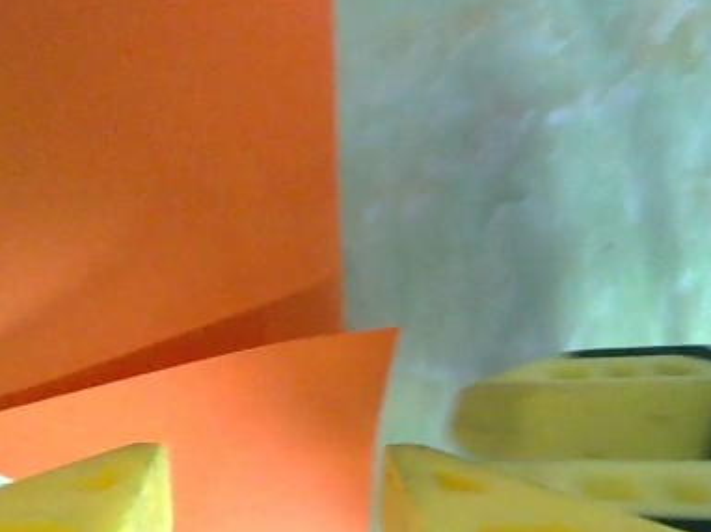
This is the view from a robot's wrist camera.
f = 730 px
Distance from camera to the point at column 540, row 119: does it exceed 500 mm? Format: JSON
Answer:
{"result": false}
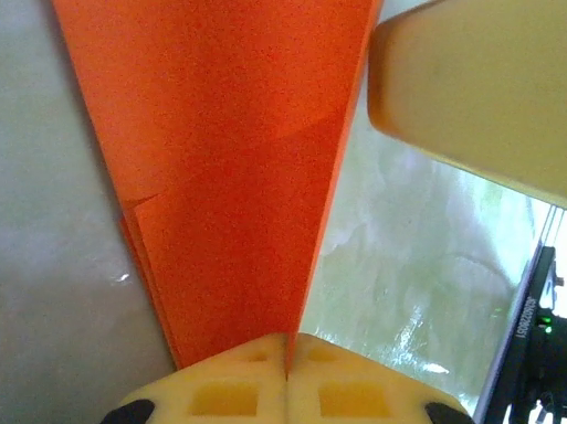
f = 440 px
Distance from camera to the point at column 500, row 181: does it exceed 20 mm? Format: JSON
Answer:
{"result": true}
